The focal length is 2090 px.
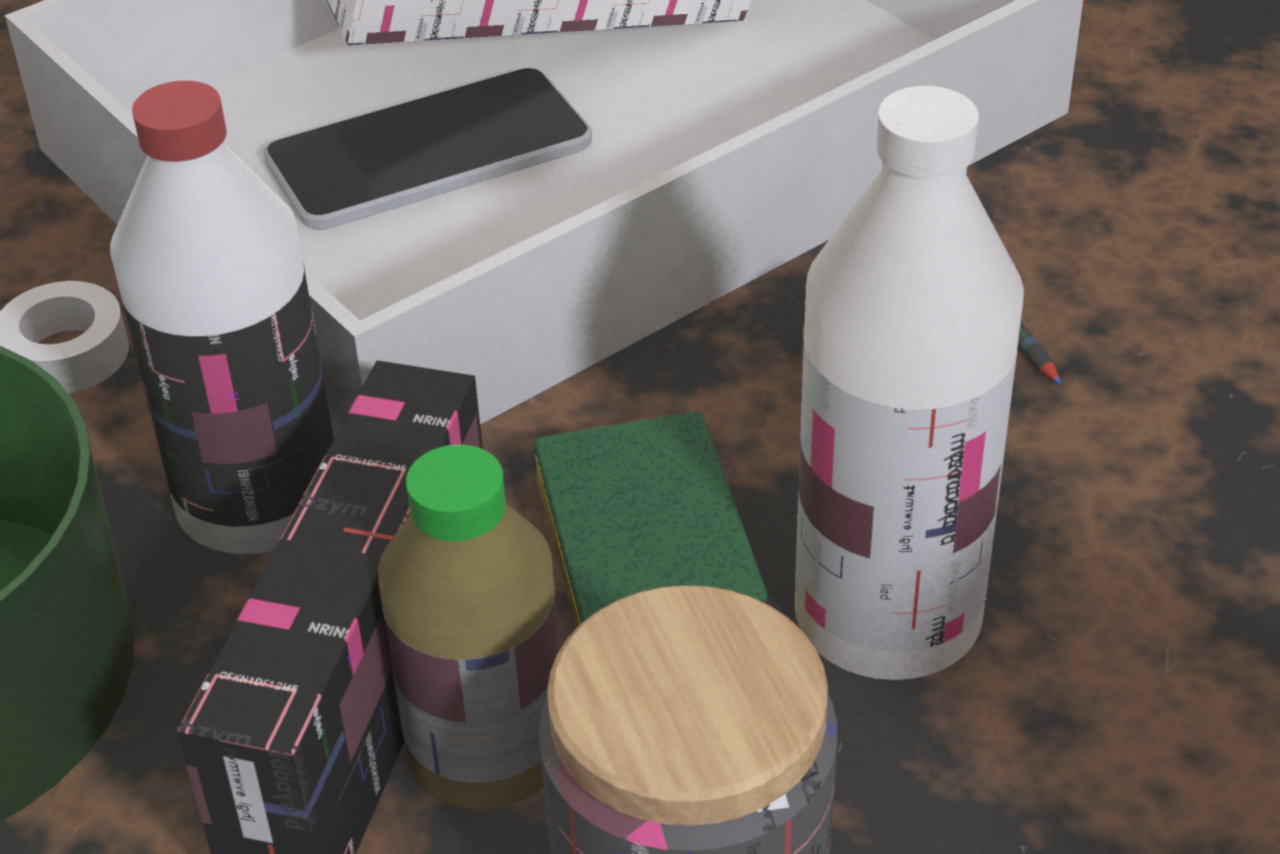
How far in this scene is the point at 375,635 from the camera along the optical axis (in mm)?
688

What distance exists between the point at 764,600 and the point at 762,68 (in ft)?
1.244

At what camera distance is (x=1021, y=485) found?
82.7cm

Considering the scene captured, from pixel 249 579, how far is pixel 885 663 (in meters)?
0.244

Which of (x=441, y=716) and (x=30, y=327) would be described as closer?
(x=441, y=716)

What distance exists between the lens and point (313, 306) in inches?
31.87

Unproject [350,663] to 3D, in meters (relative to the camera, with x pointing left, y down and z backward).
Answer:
(0.093, 0.076, -0.668)

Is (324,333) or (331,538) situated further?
(324,333)

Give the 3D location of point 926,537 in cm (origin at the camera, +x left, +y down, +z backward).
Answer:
(-9.7, 3.7, -70.6)

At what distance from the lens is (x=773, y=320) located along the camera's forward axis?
90.6 cm

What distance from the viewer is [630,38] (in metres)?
1.070

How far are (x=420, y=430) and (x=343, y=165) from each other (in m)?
0.284

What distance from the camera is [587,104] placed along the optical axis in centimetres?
102.7

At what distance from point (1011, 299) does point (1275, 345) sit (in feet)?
0.885

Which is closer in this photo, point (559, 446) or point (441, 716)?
point (441, 716)

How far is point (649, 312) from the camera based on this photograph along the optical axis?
89.3cm

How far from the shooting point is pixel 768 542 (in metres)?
0.807
